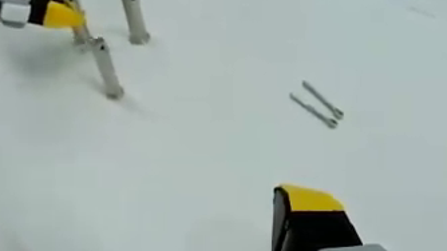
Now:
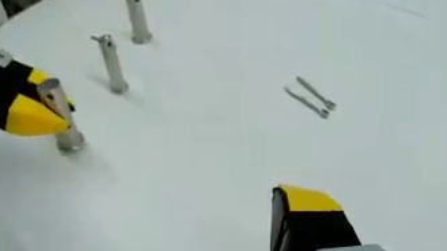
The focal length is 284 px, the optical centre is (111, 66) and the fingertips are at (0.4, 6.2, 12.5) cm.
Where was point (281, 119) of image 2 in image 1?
[286, 128]
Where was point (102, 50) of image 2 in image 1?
[95, 53]
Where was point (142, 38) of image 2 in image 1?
[139, 38]
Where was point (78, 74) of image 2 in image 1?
[73, 76]
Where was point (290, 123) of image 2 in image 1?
[295, 131]
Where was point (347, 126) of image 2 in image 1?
[353, 133]
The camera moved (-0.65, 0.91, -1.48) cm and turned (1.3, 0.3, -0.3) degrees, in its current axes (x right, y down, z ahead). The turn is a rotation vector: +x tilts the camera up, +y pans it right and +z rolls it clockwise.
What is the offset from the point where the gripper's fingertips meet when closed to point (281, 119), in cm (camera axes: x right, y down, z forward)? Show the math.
Same point in image 1: (286, 128)
Lens distortion: too large to triangulate
Estimated depth ≈ 20.7 cm
Right of the camera ≈ 14.4 cm
Down from the camera ≈ 4.5 cm
Offset = (right, down, depth) − fingertips = (14.4, 4.5, 20.7) − (0.4, 6.2, 12.5) = (14.0, -1.7, 8.2) cm
Between the fingers? no
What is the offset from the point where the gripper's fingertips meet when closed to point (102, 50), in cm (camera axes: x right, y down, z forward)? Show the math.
Same point in image 1: (95, 53)
Lens distortion: small
Corrected for the turn = (95, 53) rotated by (-1.3, -0.3, 0.3) degrees = (94, 59)
Shift in y = 59 − 50 = 9 px, too small to triangulate
Estimated depth ≈ 26.9 cm
Right of the camera = (x − centre x) × depth ÷ focal length = (102 − 111) × 26.9 ÷ 284 = -0.9 cm
Down from the camera = (y − centre y) × depth ÷ focal length = (50 − 66) × 26.9 ÷ 284 = -1.5 cm
Offset = (right, down, depth) − fingertips = (-0.9, -1.5, 26.9) − (0.4, 6.2, 12.5) = (-1.3, -7.7, 14.4) cm
Between the fingers? no
